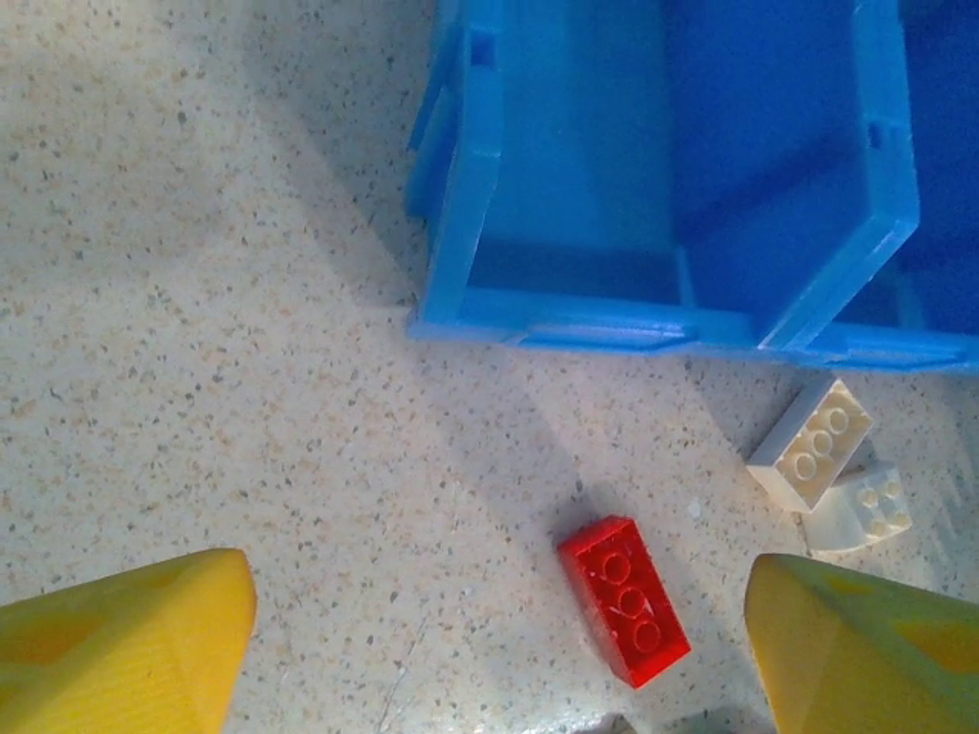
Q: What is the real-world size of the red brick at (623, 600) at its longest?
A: 2.7 inches
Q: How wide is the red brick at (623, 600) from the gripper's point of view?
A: 1.4 inches
